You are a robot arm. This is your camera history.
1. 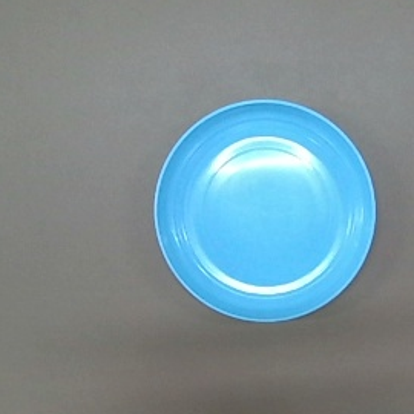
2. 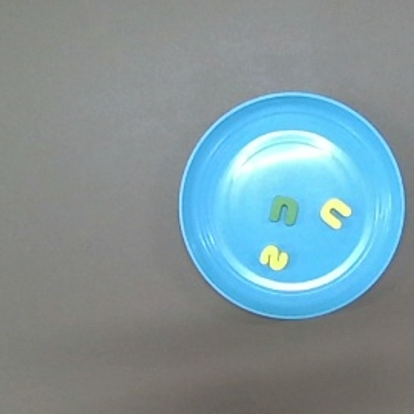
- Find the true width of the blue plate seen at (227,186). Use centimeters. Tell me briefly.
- The blue plate seen at (227,186): about 19.8 centimetres.
